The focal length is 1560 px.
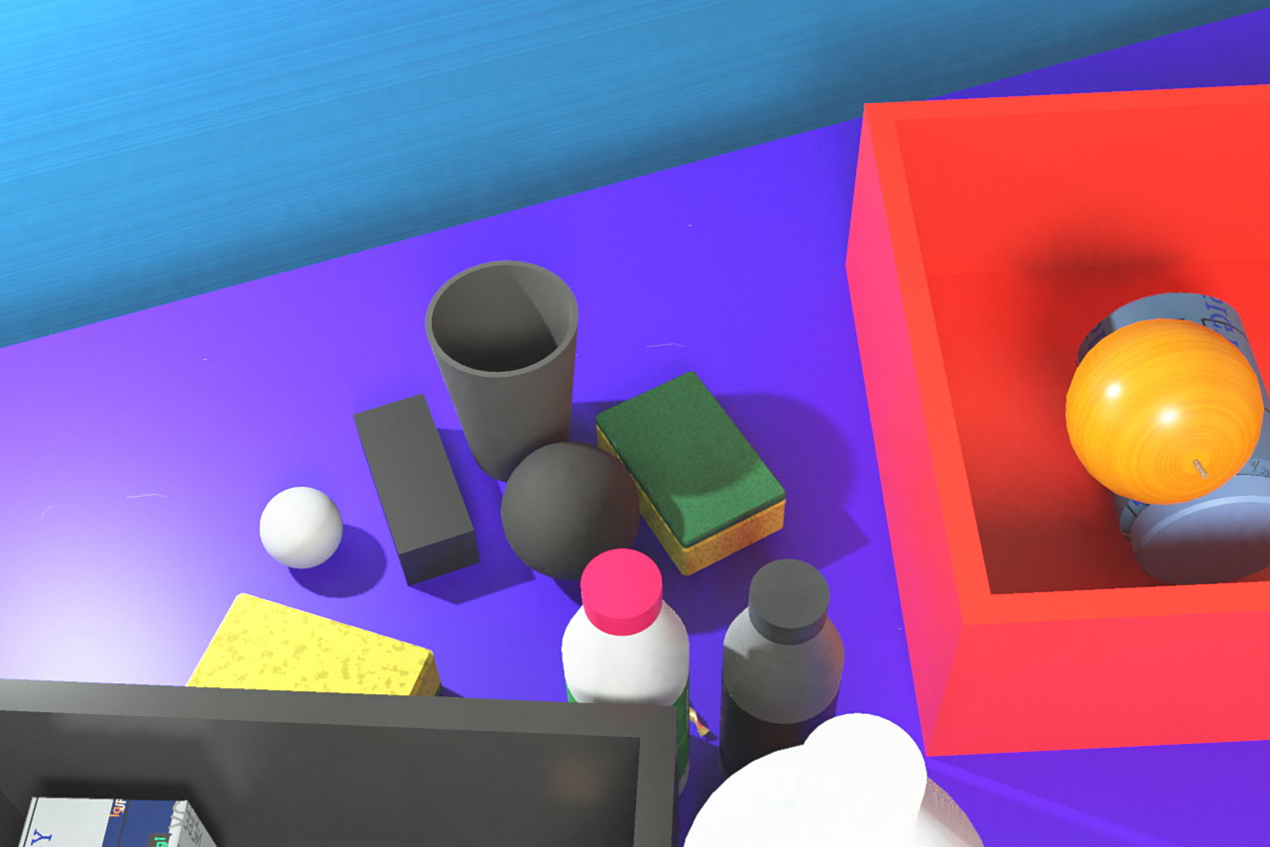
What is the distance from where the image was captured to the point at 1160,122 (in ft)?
2.58

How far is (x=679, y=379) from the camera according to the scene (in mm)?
795

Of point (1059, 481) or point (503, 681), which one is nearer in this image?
point (503, 681)

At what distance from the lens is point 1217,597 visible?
61.0cm

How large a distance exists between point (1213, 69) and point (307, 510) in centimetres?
62.4

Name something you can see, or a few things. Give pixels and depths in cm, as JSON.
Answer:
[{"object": "cup", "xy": [506, 337], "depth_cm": 78.6}]

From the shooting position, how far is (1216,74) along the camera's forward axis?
96.8cm

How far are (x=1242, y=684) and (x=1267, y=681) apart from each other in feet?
0.03

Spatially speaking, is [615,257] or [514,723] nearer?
[514,723]

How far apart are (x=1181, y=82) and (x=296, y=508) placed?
0.60 m

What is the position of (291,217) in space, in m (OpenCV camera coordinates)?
(-0.231, -0.138, 1.043)

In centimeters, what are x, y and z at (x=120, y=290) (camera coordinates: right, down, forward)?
(-34.4, -8.9, 104.1)

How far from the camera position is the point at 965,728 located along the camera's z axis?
0.68 metres

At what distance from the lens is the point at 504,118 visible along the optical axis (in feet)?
3.41

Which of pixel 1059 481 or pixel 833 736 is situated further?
pixel 1059 481

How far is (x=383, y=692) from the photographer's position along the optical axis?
2.262ft

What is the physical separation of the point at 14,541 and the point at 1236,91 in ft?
2.15

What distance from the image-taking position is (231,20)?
2.990 ft
